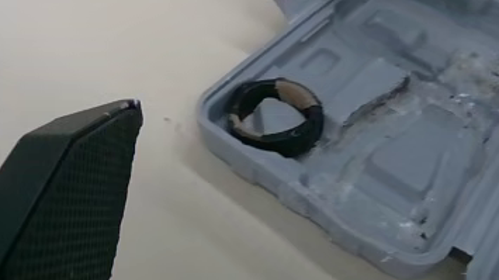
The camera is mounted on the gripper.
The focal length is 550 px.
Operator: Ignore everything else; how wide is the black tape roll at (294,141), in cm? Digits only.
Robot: 4.4
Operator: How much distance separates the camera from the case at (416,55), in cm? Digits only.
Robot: 29.4
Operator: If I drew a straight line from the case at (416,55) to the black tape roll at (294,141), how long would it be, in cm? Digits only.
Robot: 9.5
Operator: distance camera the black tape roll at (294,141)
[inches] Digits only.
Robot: 9.3
